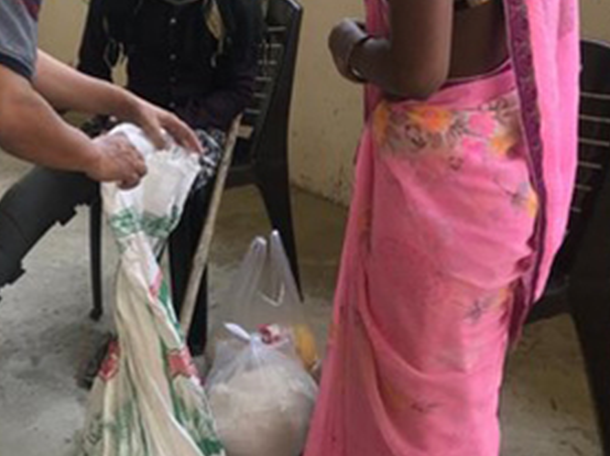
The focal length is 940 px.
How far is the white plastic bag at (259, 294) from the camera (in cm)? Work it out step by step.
Edges: (256, 236), (315, 374)
True span ≈ 31.8 cm
Span in pixels = √((315 − 256)² + (374 − 236)²) = 150 px
Distance = focal length × true span / span in pixels = 940 × 31.8 / 150 = 199.3 cm
